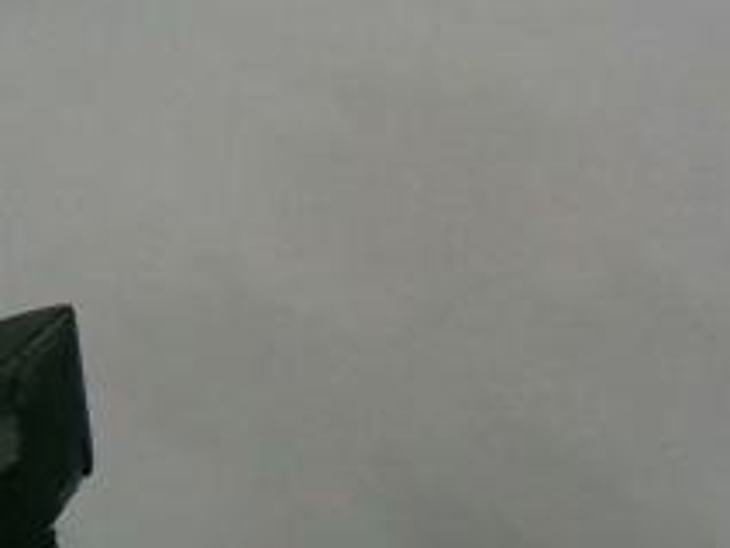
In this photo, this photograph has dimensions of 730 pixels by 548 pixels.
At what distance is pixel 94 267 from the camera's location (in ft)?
0.624

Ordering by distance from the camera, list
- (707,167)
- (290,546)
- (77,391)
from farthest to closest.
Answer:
1. (707,167)
2. (290,546)
3. (77,391)

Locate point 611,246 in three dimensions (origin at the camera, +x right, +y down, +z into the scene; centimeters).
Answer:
(6.2, -0.7, 18.9)

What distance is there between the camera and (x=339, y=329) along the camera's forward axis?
18.0cm

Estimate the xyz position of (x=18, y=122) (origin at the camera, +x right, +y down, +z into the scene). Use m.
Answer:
(-0.098, -0.043, 0.213)

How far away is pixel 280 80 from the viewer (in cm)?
21.8

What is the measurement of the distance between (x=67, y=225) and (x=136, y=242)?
0.064 feet

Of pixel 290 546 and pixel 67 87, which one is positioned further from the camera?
pixel 67 87

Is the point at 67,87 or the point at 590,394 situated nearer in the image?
the point at 590,394

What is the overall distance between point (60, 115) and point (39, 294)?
0.189ft

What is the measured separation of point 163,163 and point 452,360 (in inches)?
3.75

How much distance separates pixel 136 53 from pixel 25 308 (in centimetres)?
8.5

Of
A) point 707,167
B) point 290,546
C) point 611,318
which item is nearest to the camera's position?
point 290,546

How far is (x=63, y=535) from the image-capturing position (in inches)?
6.23

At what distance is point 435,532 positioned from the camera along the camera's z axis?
0.157 m

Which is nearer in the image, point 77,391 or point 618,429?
point 77,391

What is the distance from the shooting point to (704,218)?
0.192m

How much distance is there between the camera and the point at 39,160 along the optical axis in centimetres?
20.7

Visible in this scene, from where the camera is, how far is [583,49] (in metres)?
0.221

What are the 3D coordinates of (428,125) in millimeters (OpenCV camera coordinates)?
(18, -41, 209)

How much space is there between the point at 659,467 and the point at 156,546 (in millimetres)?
110

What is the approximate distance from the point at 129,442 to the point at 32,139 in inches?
3.76

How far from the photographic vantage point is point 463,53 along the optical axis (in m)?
0.221
